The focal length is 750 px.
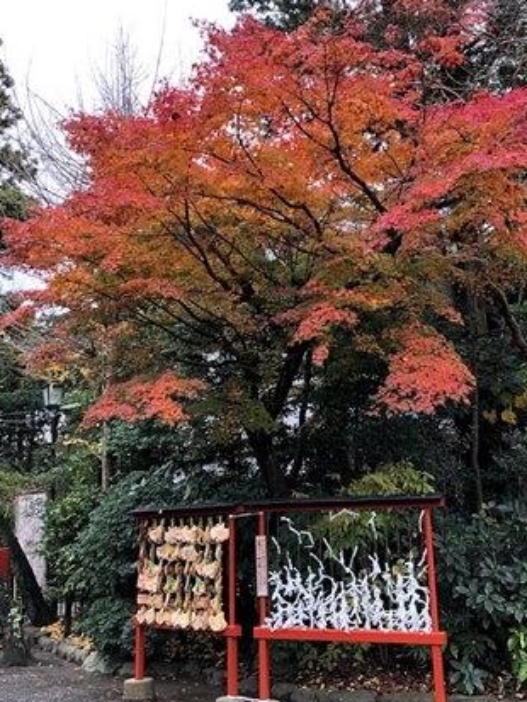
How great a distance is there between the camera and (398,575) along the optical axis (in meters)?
5.10

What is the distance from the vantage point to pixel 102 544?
7642 millimetres

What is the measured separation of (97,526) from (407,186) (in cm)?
475

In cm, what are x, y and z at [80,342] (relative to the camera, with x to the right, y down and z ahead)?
(-205, -10, 848)

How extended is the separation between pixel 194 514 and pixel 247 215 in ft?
7.68

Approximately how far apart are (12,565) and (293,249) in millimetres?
6495

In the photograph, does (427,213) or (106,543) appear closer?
(427,213)

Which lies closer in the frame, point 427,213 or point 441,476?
point 427,213

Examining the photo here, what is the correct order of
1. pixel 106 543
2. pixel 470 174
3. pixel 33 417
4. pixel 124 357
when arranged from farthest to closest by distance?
pixel 33 417, pixel 106 543, pixel 124 357, pixel 470 174

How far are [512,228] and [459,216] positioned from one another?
392 mm

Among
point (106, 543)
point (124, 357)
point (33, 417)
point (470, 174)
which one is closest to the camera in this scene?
point (470, 174)

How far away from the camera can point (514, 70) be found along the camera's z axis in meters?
7.30

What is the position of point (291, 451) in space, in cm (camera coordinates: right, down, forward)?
(27, 95, 721)

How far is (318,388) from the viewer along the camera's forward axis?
6.98 m

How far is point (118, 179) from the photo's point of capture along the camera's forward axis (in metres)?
5.03

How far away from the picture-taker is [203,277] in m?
5.59

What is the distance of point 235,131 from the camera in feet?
16.2

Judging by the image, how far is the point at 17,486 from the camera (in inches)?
555

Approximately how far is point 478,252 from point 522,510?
215cm

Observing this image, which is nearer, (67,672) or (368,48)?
(368,48)

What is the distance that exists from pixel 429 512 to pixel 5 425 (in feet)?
49.2

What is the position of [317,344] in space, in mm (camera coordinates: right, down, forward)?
(419, -56, 5904)

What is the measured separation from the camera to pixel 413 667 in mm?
6155
